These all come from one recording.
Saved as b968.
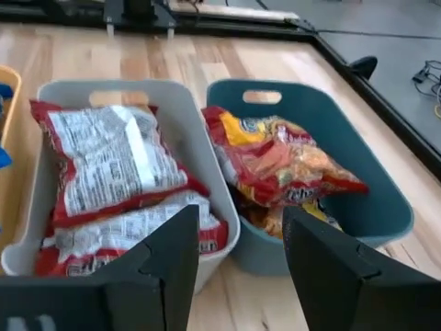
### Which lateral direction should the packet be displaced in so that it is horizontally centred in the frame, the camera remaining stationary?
Right.

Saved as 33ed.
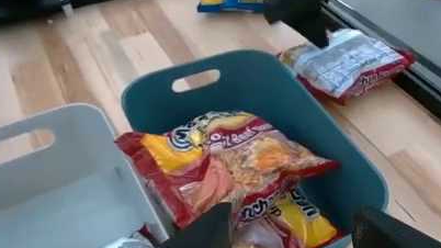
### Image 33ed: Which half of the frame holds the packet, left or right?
Right.

